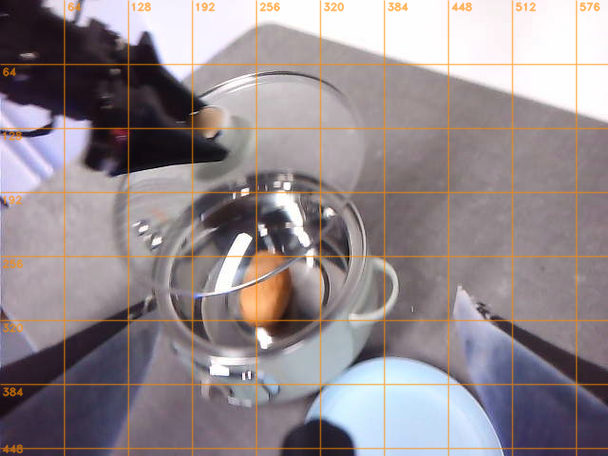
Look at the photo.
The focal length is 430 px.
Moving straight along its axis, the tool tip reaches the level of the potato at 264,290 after 12in.
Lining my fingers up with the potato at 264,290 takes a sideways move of 2in to the left.
